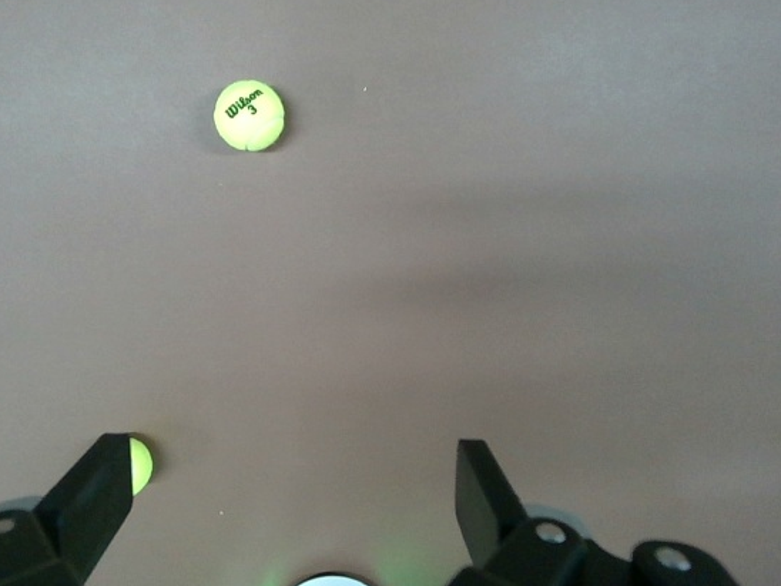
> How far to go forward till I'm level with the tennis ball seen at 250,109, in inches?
14.7 inches
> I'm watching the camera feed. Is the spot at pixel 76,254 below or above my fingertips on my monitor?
above
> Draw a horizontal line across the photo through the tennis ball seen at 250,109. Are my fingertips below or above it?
below
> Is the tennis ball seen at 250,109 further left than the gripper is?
yes
